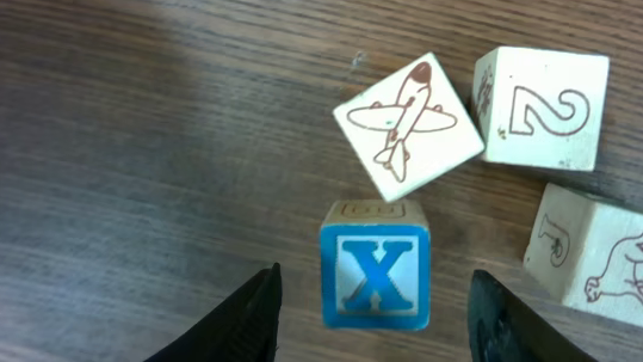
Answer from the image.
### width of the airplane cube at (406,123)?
A gripper closing on the airplane cube at (406,123) needs an opening of about 3.0cm.

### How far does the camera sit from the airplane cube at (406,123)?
The distance between the lens and the airplane cube at (406,123) is 10.1cm.

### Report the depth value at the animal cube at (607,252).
Along the camera's viewing axis, the animal cube at (607,252) is 10.2cm out.

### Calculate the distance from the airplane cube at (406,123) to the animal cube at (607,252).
A string stretched from the airplane cube at (406,123) to the animal cube at (607,252) would measure 6.4cm.

